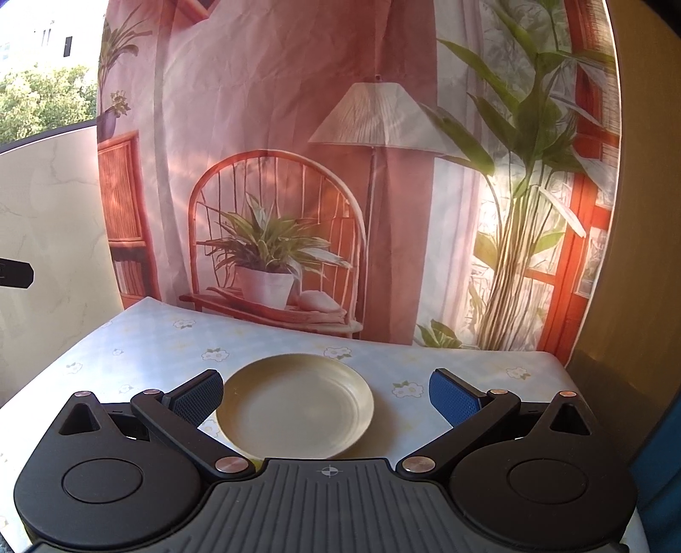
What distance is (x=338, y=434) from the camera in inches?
13.88

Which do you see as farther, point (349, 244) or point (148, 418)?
point (349, 244)

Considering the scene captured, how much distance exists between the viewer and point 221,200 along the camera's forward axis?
62.6 centimetres

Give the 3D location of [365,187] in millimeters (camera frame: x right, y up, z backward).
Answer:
(71, 196, -546)

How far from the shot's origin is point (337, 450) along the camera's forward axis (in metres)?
0.317

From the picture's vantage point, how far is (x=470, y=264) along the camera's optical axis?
564 millimetres

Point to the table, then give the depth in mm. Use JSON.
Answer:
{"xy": [128, 340], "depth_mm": 520}

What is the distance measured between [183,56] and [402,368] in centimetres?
76.9

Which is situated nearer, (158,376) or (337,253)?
(158,376)

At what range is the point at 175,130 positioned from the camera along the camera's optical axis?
22.71 inches

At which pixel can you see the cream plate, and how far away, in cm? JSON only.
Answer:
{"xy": [296, 406], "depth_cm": 39.6}

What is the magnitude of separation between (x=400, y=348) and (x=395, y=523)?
50.7 cm

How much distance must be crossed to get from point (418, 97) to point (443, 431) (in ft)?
1.694

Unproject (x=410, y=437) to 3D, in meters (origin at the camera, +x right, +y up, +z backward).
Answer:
(0.102, -0.170, -0.350)

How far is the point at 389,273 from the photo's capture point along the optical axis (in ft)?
2.009

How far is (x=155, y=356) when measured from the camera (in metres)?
0.486

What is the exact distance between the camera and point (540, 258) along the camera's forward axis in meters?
0.512

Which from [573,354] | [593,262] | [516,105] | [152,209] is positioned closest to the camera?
[516,105]

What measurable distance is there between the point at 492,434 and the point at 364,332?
0.612 m
